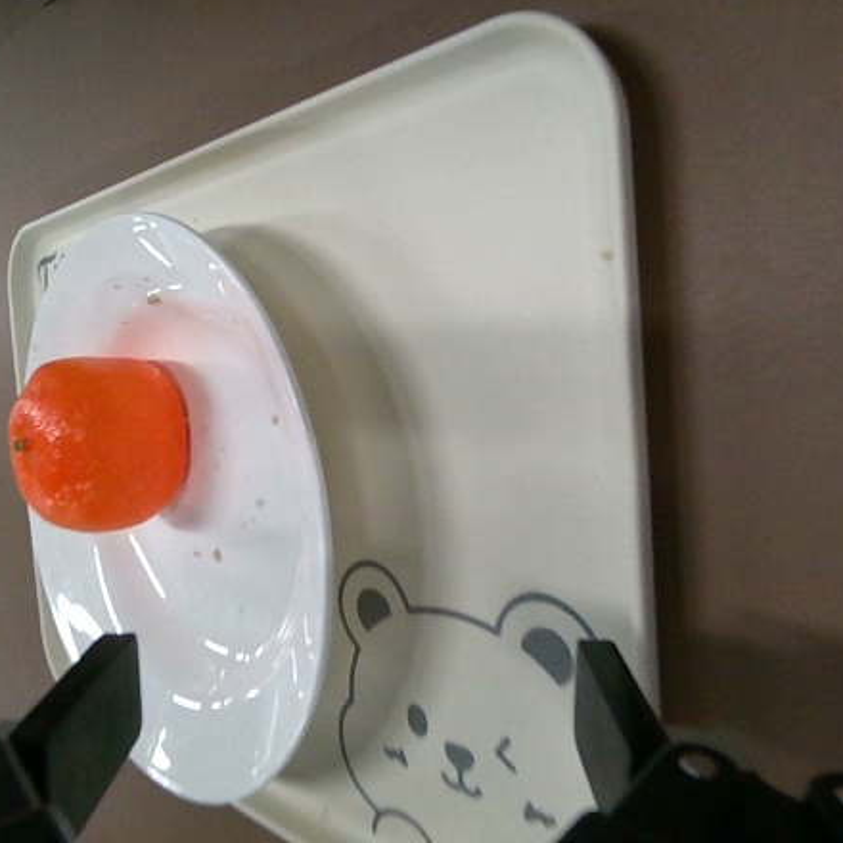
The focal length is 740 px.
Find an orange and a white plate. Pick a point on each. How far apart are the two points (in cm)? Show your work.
Orange: pixel (98, 445), depth ≈ 28.6 cm
White plate: pixel (219, 583), depth ≈ 32.3 cm
Gap across the image ≈ 7.3 cm
Depth gap = 32.3 - 28.6 = 3.7 cm
Distance = sqrt(gap across the image^2 + depth gap^2) = sqrt(7.3^2 + 3.7^2) = 8.2 cm
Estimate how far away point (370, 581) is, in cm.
25.8
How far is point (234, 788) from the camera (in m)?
0.266
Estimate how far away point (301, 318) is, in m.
0.273
